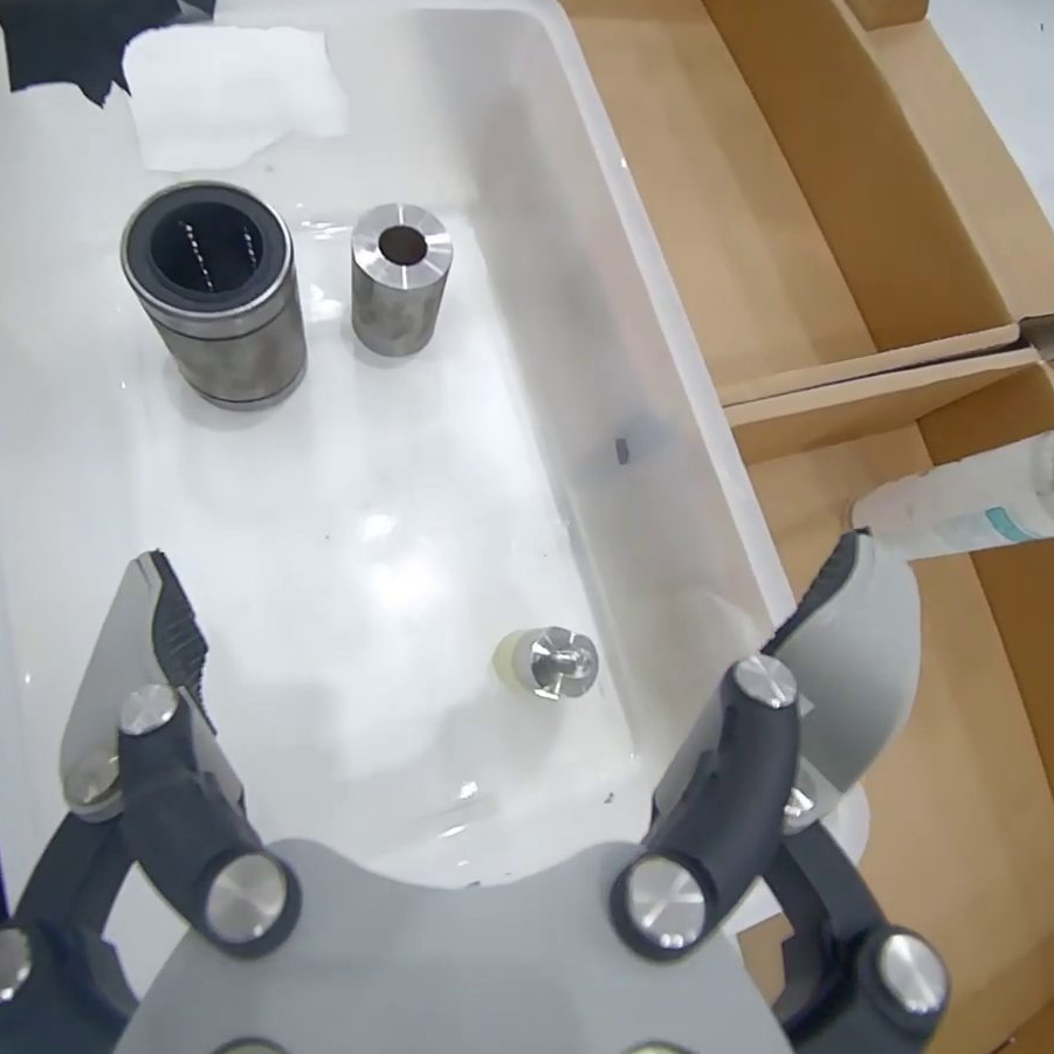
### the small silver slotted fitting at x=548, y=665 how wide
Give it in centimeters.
2.5 centimeters wide.

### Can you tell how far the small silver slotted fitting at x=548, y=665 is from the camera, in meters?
Somewhere near 0.192 meters.

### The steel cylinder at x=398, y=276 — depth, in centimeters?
20.6 centimeters.

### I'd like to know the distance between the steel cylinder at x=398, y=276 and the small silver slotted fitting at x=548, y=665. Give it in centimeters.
Straight line: 15.0 centimeters.

